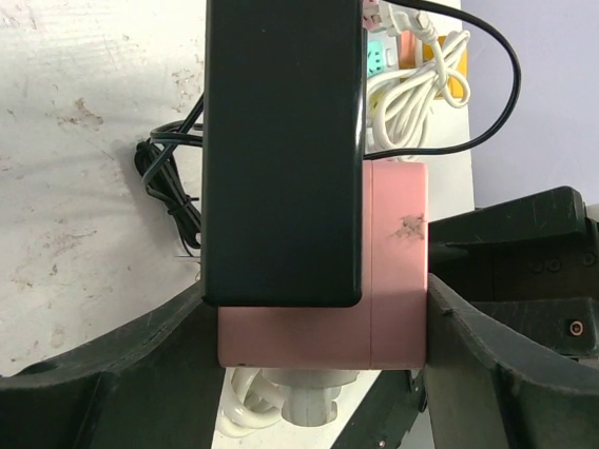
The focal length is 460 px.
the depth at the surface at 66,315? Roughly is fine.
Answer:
approx. 23 cm
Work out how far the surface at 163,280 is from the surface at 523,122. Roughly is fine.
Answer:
approx. 66 cm
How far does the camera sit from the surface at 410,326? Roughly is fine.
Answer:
approx. 12 cm
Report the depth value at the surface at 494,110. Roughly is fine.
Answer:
approx. 73 cm
